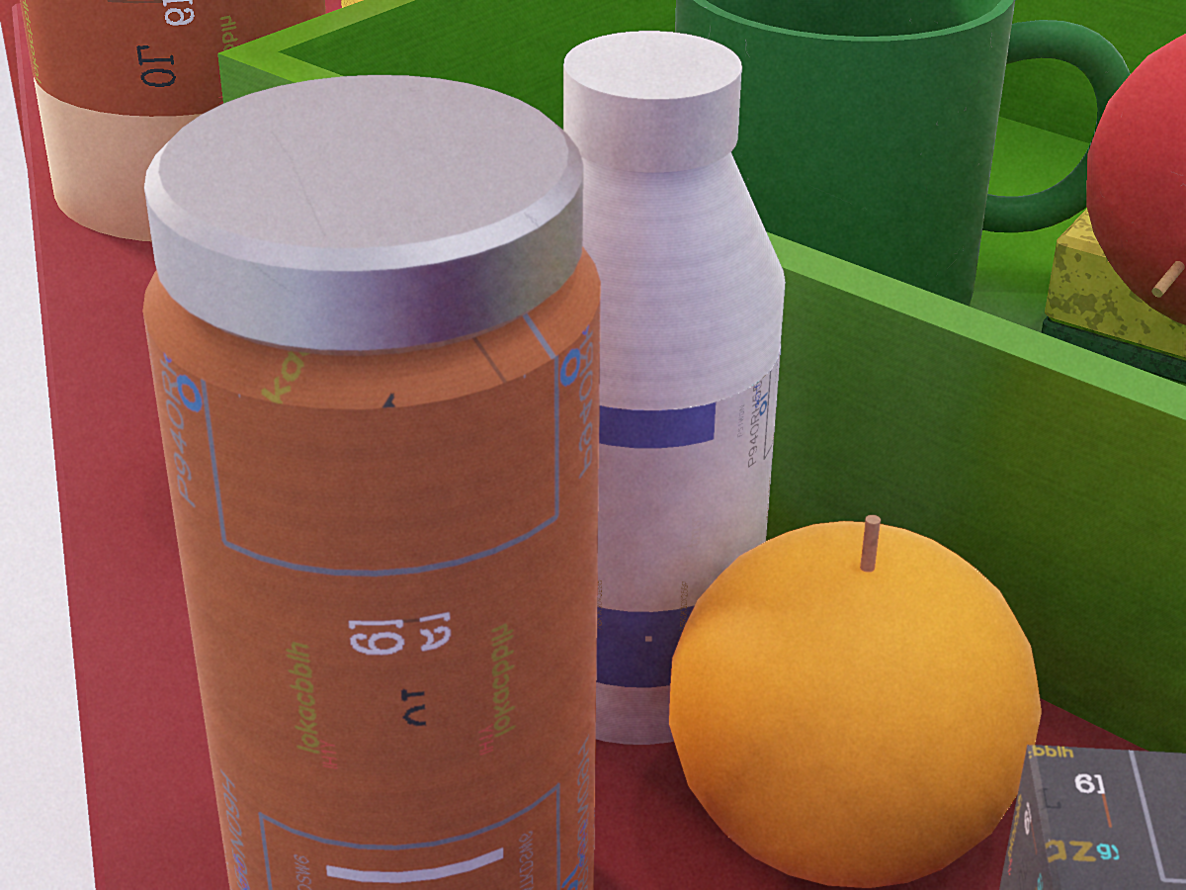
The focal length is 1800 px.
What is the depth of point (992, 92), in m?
0.454
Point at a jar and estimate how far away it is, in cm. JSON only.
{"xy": [384, 480], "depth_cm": 22.9}
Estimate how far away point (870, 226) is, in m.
0.453
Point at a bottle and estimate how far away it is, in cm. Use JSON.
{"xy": [670, 350], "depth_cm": 30.6}
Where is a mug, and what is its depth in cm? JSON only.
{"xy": [890, 125], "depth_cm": 43.8}
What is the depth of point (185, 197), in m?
0.227
